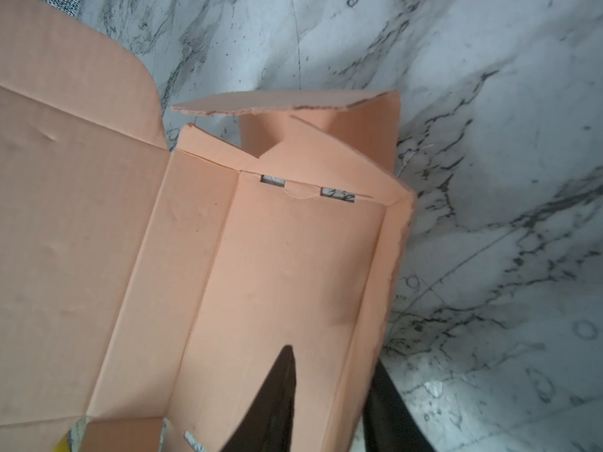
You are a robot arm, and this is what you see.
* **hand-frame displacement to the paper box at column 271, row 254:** Left by 32 millimeters, up by 13 millimeters, forward by 49 millimeters.
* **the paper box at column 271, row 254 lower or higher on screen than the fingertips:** Higher.
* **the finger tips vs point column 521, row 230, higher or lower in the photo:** Lower.
